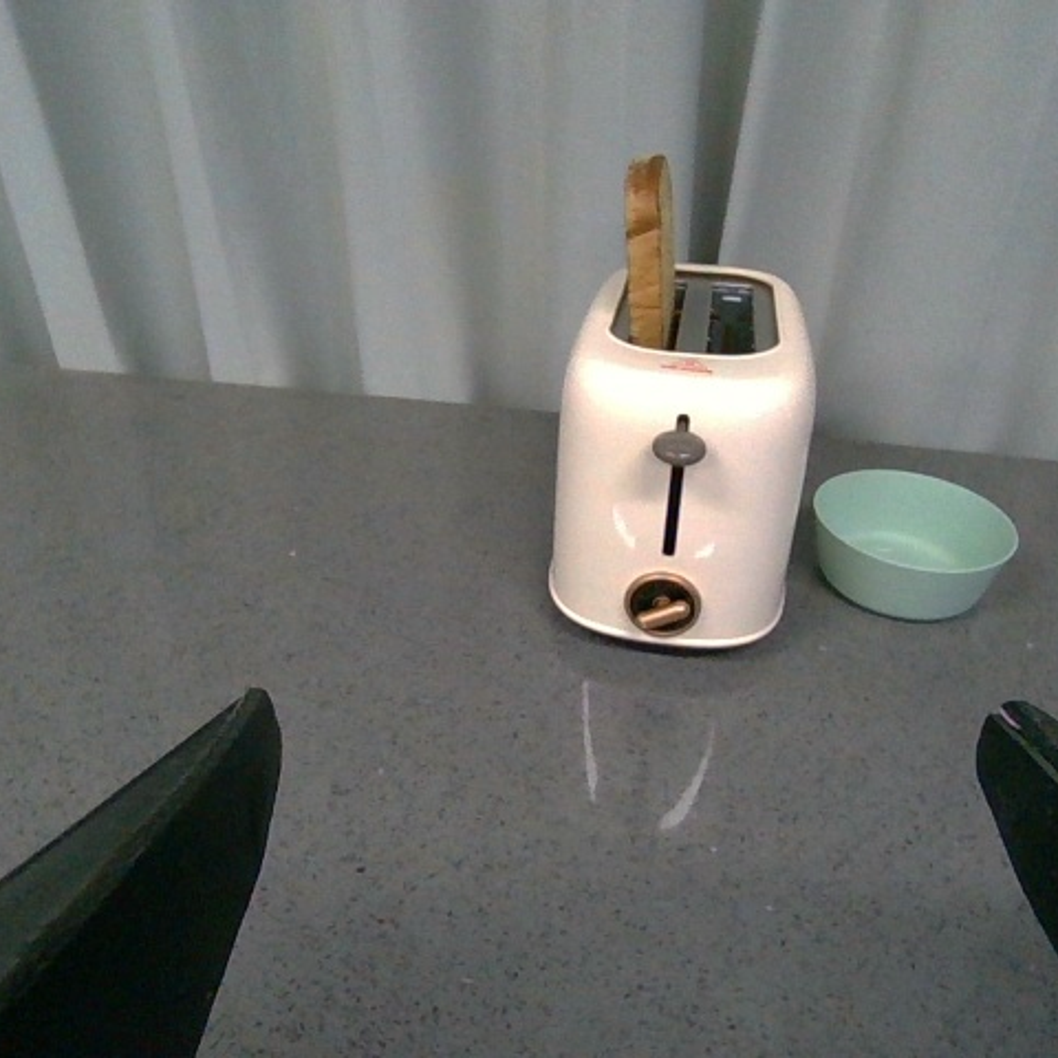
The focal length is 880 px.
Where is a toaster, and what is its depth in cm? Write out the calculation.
Pixel: (684, 439)
Opposite edges: (559, 441), (805, 469)
Size in pixels = √((805 - 559)² + (469 - 441)²) = 248 px
True size ≈ 12.1 cm
Distance = focal length × true size / size in pixels = 880 × 12.1 / 248 = 42.9 cm
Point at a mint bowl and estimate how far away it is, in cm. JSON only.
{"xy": [913, 545], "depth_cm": 59.2}
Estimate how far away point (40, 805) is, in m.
0.391
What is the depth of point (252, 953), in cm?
33.1
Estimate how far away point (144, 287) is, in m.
0.784
